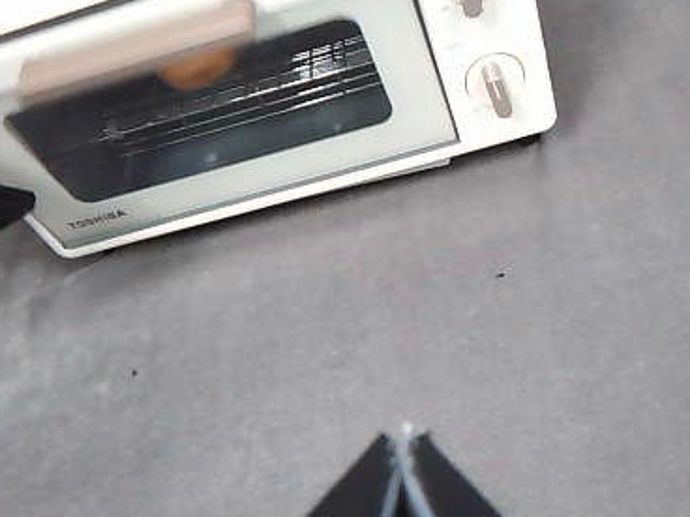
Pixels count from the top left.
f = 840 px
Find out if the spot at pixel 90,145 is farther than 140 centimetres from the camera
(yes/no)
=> No.
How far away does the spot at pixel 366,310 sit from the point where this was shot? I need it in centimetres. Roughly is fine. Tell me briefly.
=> 53 centimetres from the camera.
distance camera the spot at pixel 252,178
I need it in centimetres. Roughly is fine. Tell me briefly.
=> Looks like 58 centimetres.
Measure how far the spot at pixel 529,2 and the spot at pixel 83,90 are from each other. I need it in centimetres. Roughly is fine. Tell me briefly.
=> My estimate is 26 centimetres.
